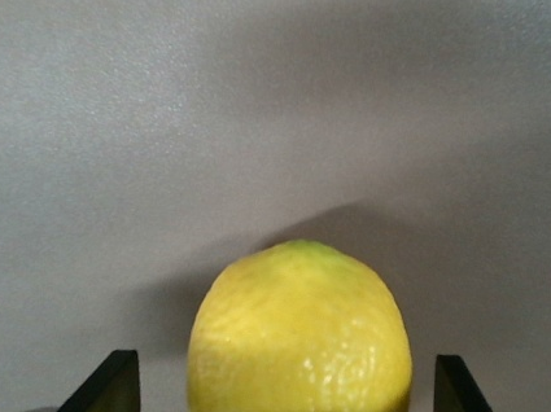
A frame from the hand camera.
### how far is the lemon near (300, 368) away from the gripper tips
around 2 in

